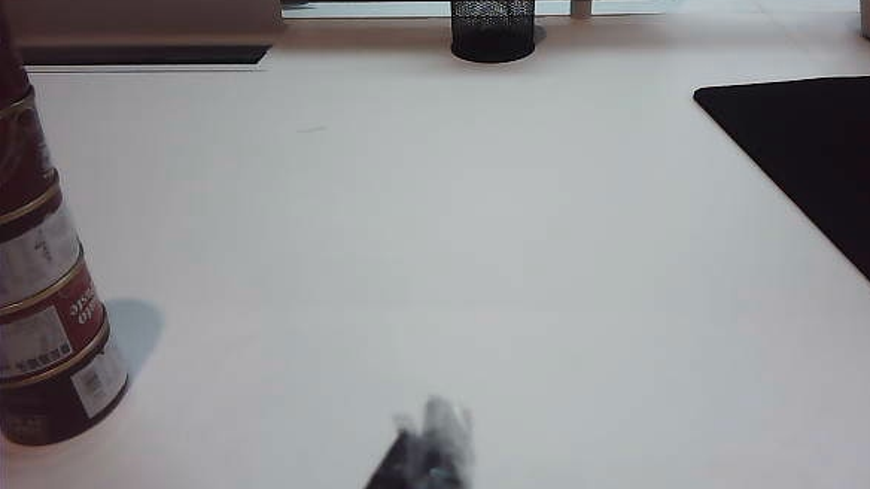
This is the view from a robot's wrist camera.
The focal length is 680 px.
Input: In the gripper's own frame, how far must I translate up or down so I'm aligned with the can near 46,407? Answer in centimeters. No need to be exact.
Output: down 14 cm
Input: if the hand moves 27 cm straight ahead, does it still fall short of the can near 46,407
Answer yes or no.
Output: no
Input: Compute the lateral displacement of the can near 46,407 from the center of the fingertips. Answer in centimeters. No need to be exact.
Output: left 17 cm
